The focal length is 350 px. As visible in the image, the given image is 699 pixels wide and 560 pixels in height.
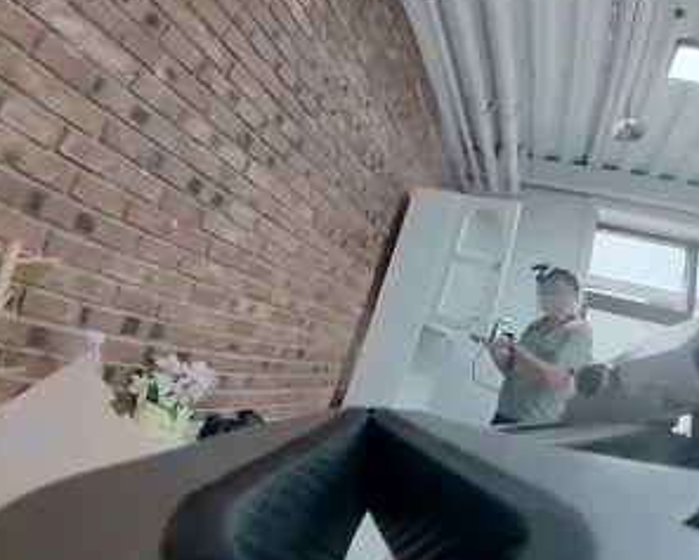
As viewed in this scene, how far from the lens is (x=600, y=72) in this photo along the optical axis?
1.631 metres

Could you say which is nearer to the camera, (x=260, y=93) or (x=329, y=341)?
(x=260, y=93)

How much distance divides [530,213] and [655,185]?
105.4 centimetres

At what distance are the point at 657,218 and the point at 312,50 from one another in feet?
9.367

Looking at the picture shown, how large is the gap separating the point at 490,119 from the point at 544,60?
500 mm

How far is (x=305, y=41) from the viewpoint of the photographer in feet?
3.107

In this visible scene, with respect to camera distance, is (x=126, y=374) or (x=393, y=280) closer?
(x=126, y=374)

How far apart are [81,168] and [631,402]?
817 mm

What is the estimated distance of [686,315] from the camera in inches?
88.01

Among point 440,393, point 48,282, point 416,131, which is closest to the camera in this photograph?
point 48,282

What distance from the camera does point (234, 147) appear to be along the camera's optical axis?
2.836ft

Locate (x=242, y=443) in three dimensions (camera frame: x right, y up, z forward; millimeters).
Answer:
(-29, -44, 92)

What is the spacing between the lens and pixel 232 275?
3.225 ft

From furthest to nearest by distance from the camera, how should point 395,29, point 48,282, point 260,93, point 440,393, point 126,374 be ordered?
point 440,393
point 395,29
point 260,93
point 126,374
point 48,282

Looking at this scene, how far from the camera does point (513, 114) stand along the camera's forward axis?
1859mm

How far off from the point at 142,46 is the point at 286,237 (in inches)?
27.29

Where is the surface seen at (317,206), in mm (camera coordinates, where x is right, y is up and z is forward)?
(-114, 259, 1241)

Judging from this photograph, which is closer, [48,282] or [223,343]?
[48,282]

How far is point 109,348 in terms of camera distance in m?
0.712

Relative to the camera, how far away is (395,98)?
5.023 ft

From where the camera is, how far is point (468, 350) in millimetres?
2370

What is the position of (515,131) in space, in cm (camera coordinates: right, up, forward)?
(105.6, 92.9, 199.8)

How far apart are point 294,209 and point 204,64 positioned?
525mm
